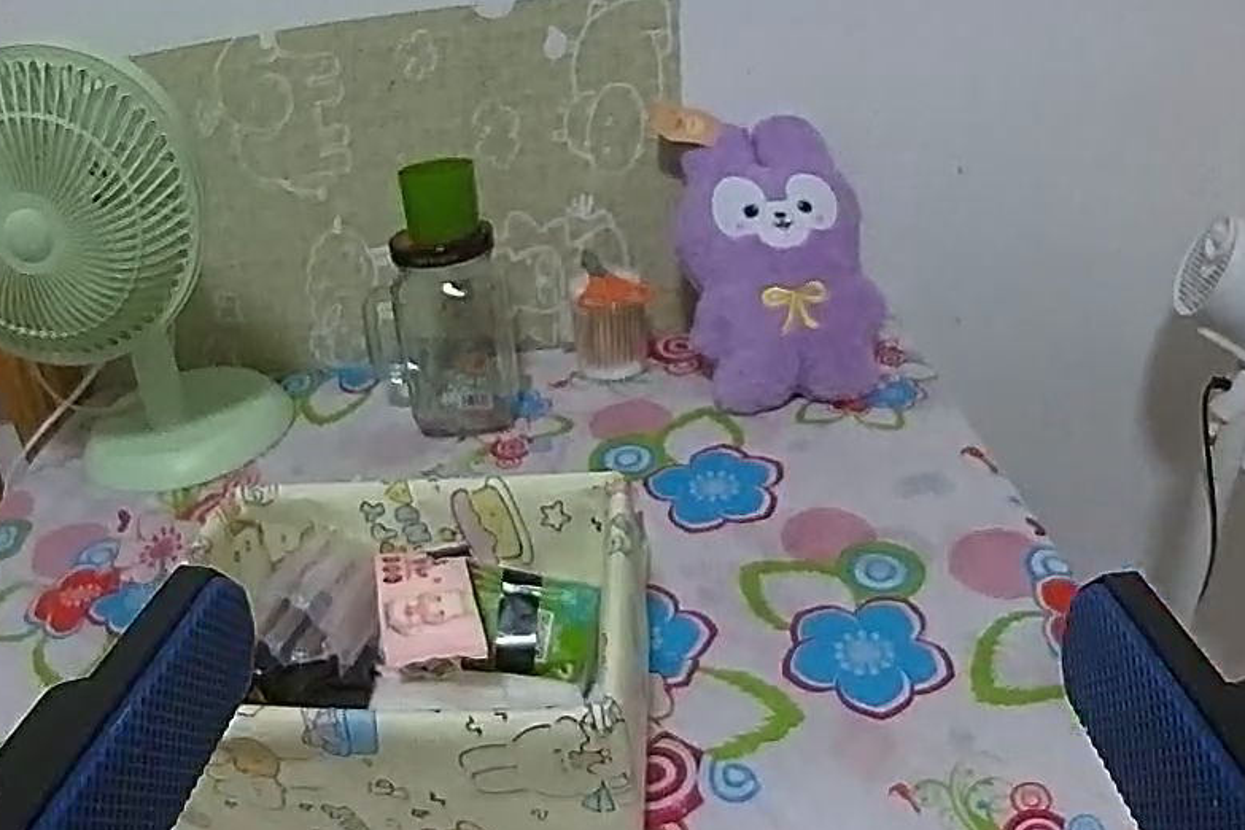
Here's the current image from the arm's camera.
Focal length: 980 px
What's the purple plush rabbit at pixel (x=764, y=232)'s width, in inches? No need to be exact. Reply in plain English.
The estimated width of the purple plush rabbit at pixel (x=764, y=232) is 5in.
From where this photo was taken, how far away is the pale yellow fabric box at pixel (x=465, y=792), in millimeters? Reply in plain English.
Seen from the camera, the pale yellow fabric box at pixel (x=465, y=792) lies at a depth of 305mm.
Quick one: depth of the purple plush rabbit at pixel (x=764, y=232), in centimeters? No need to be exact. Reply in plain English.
The depth of the purple plush rabbit at pixel (x=764, y=232) is 68cm.
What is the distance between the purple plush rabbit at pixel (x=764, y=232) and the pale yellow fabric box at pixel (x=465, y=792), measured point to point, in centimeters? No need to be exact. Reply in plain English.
The actual distance between the purple plush rabbit at pixel (x=764, y=232) and the pale yellow fabric box at pixel (x=465, y=792) is close to 46cm.
